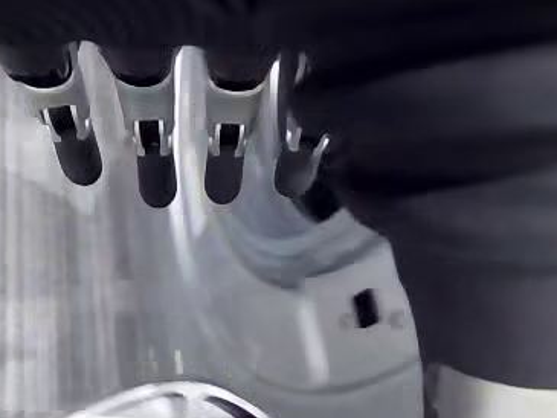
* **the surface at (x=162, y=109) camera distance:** 13.7 cm
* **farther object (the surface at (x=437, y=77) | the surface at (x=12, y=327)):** the surface at (x=12, y=327)
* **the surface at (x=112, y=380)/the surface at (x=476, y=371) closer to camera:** the surface at (x=476, y=371)
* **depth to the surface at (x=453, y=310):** 7.0 cm
